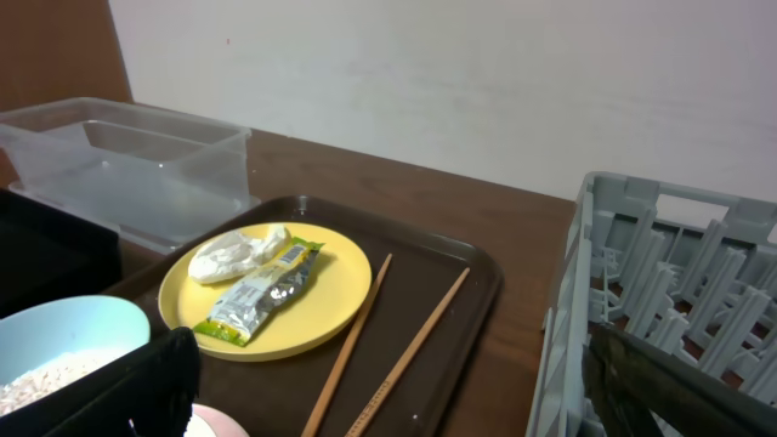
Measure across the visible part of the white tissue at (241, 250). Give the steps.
Real span ≈ 10.4 cm
Opposite edges: (190, 276), (284, 229)
Apparent span = sqrt((284 - 190)^2 + (276 - 229)^2) = 105 px
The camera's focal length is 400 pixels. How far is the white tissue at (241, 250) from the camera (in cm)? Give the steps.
Depth = focal length * real span / apparent span = 400 * 10.4 / 105 = 39.6 cm
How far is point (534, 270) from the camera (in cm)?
42.2
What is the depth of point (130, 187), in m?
0.40
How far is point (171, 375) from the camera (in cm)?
8.3
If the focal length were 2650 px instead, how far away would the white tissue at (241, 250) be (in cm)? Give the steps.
Depth = focal length * real span / apparent span = 2650 * 10.4 / 105 = 262.5 cm
